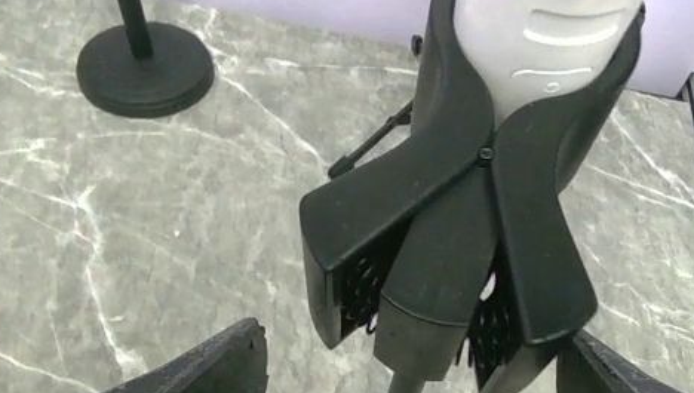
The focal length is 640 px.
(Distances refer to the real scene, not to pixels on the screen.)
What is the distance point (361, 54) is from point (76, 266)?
1.048 feet

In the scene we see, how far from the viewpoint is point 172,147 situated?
547 mm

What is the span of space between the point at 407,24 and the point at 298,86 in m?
0.150

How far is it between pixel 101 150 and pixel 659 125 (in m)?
0.502

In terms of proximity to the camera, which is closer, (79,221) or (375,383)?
(375,383)

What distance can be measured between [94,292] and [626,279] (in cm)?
39.5

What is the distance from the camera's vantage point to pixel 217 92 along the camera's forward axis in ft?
1.941

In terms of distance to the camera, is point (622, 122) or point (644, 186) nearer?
point (644, 186)

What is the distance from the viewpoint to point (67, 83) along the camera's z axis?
23.10 inches

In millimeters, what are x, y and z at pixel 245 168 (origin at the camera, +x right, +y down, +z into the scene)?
(-79, -21, 537)

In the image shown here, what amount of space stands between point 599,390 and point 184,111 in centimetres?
51.2

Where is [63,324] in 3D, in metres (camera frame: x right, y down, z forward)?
(-0.185, 0.085, 0.443)

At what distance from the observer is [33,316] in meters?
0.447

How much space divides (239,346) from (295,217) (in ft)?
1.252

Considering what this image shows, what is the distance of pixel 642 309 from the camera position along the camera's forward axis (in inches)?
18.38

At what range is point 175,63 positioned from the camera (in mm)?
590

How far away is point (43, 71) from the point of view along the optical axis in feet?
1.947

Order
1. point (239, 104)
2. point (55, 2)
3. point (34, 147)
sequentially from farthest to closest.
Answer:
point (55, 2)
point (239, 104)
point (34, 147)

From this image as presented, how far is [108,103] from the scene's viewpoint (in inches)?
22.13

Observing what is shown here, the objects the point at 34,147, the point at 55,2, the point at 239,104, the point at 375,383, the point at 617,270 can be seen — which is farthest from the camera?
the point at 55,2

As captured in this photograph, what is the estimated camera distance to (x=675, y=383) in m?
0.427

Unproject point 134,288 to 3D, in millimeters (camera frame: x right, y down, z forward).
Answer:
(-145, 65, 463)

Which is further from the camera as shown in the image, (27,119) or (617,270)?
(27,119)
